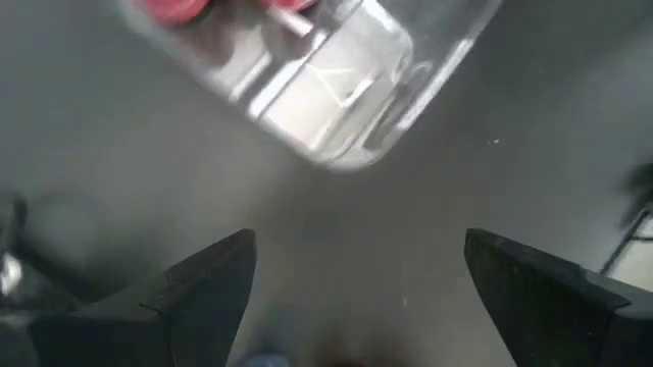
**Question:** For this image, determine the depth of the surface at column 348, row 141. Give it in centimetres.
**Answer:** 28.8 centimeters

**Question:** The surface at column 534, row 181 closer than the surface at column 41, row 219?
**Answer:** Nope

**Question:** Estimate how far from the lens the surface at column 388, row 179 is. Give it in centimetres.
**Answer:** 29.2 centimeters

